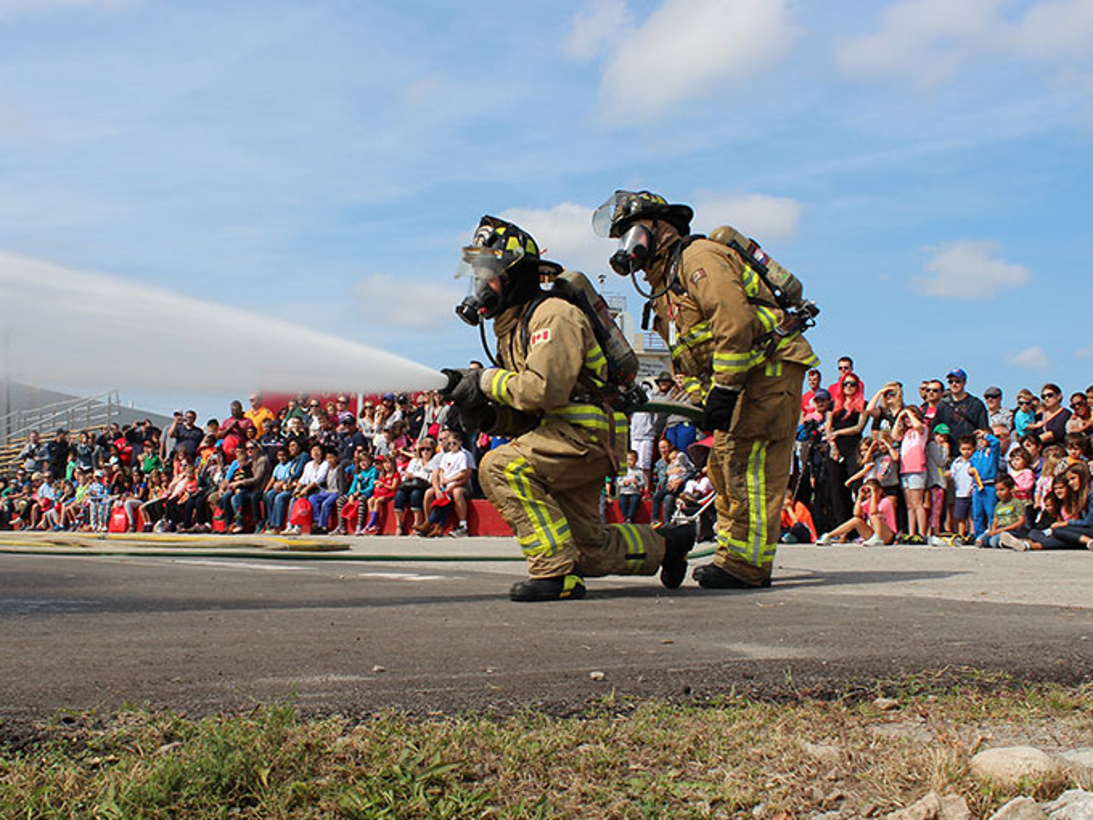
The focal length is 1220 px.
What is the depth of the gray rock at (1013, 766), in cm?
215.8
